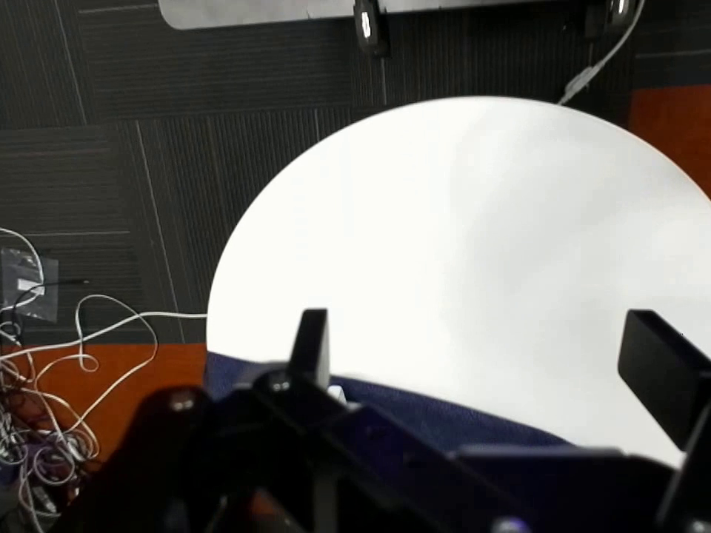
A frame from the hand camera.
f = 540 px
the spot at 48,360 depth estimate (centimetres) = 162.9
the spot at 42,146 depth estimate (centimetres) = 138.4
the spot at 42,146 / the spot at 48,360 distance (centimetres) = 63.8
distance from camera to the spot at 167,86 (centimetres) = 127.6
the spot at 589,447 distance from viewpoint (centimetres) = 63.5
camera depth of the spot at 449,443 (centimetres) = 64.4
the spot at 457,21 distance from lens (centimetres) = 112.1
